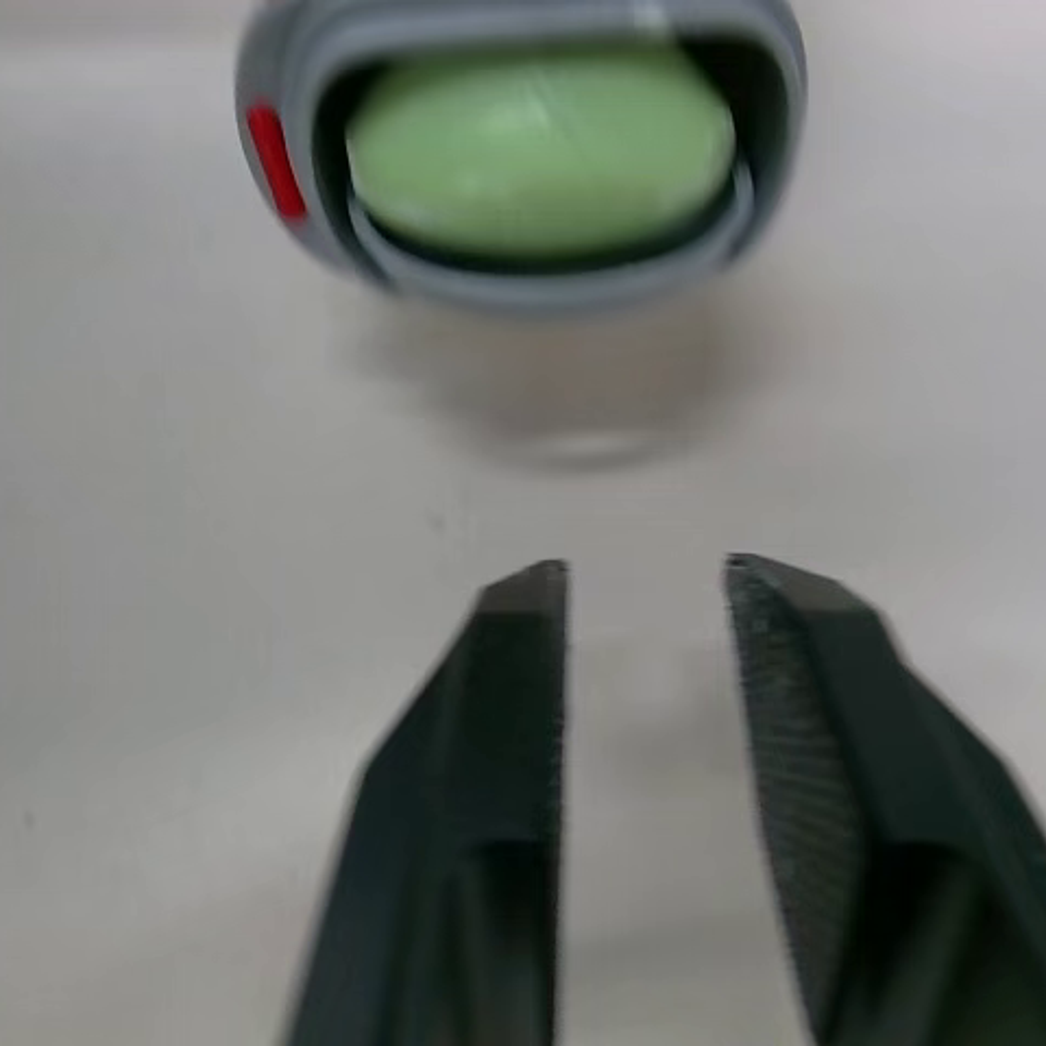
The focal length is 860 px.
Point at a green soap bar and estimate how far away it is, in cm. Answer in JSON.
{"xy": [543, 179], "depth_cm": 9.3}
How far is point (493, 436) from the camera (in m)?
0.139
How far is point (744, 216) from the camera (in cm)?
10.5
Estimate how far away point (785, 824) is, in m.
0.079
